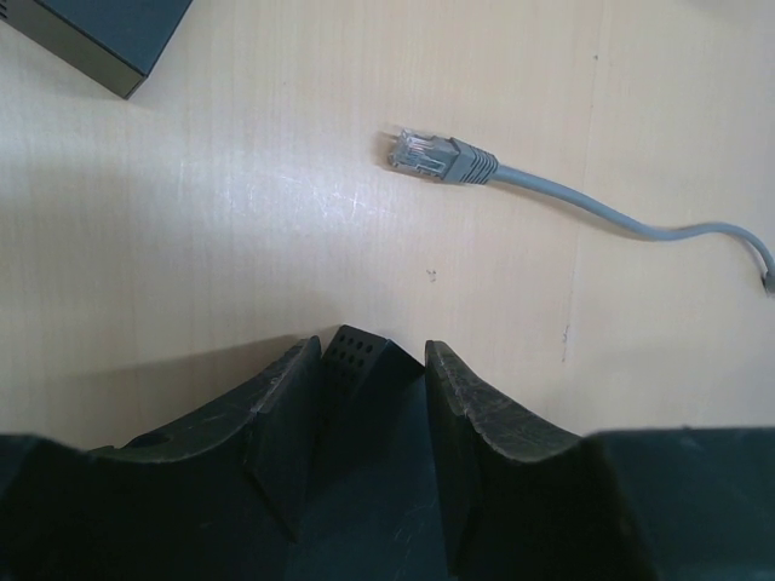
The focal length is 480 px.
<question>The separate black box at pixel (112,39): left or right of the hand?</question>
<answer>left</answer>
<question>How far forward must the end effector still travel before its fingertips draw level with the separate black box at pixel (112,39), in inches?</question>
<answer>0.5</answer>
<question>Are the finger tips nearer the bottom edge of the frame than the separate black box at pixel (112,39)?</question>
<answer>yes</answer>
